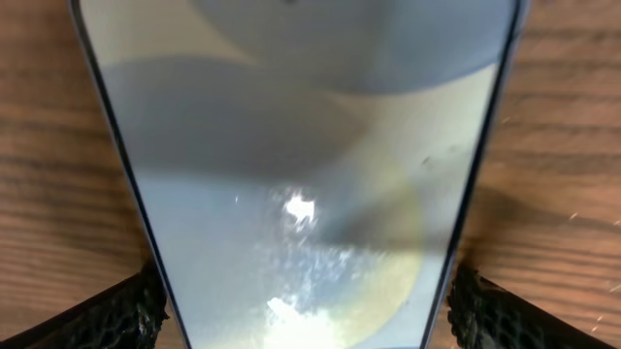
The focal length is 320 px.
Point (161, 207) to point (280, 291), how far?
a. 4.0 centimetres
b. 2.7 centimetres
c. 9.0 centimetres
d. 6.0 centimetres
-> a
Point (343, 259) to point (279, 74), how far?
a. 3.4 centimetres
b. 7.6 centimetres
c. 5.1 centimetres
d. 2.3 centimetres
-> c
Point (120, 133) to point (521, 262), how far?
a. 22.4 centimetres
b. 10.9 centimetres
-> b
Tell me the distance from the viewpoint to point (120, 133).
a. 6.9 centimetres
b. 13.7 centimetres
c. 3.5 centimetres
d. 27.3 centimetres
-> a
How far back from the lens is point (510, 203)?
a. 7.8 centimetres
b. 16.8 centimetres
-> a
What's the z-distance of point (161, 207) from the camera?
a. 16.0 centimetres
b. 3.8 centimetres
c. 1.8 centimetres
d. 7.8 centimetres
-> d
